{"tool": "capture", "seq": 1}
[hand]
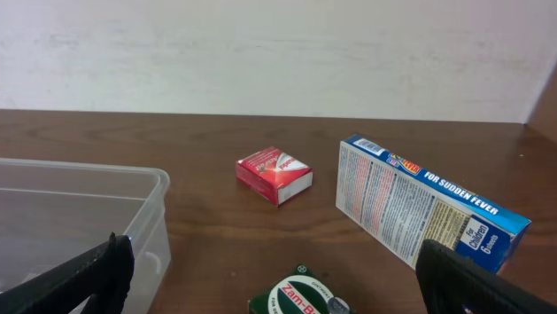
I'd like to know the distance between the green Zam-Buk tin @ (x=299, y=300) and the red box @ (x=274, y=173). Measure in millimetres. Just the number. 170
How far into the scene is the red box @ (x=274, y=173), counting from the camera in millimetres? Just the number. 373
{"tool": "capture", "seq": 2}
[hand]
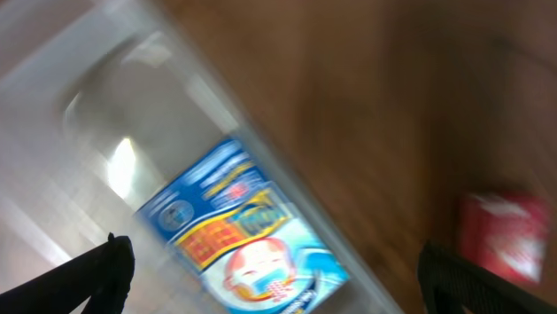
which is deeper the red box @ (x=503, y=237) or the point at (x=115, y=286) red box @ (x=503, y=237)
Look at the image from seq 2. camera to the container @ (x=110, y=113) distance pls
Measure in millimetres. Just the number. 252
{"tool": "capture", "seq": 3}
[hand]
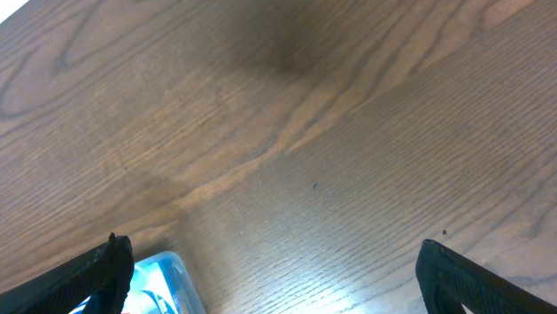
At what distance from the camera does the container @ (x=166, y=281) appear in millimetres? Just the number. 277
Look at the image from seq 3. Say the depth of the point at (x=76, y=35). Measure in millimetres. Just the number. 349
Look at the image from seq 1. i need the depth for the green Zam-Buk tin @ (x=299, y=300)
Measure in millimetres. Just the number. 234
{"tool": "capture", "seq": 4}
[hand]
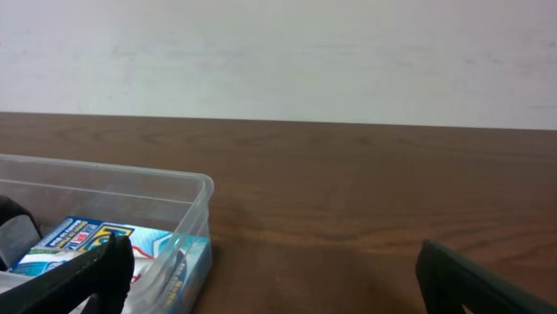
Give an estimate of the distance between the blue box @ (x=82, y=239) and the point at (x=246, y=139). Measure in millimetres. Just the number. 319
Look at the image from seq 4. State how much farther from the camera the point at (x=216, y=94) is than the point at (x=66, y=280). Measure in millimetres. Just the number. 539
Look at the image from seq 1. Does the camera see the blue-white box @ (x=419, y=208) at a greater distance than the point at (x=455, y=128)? no
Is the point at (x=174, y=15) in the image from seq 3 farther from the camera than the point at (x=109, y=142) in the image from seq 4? no
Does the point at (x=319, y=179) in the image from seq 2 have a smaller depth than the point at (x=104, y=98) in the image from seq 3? yes
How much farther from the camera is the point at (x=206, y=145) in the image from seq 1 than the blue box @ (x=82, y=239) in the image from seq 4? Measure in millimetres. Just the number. 210
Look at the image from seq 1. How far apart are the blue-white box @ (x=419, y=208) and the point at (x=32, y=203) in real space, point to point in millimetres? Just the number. 375
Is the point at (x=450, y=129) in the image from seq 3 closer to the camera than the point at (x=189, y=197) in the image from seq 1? yes
